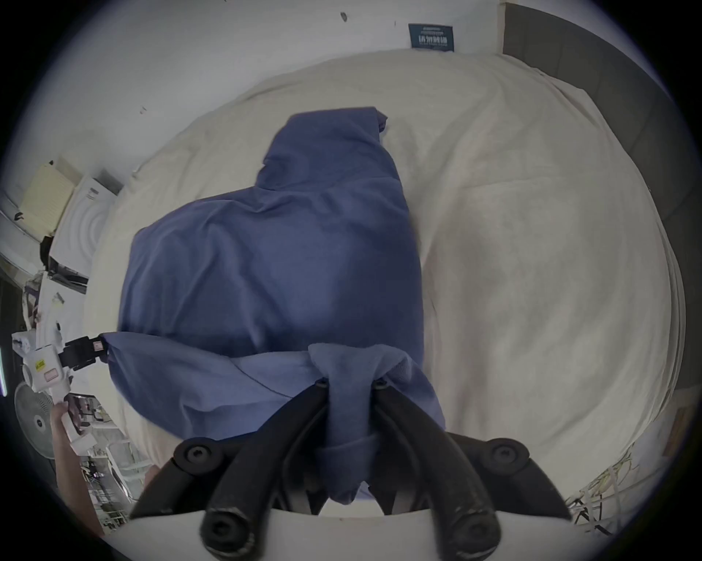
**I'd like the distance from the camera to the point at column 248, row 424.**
14.5 centimetres

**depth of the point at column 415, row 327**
14.6 centimetres

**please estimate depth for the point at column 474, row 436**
11.7 centimetres

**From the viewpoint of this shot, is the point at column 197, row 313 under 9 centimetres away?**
No

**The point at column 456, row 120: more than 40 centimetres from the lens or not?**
No

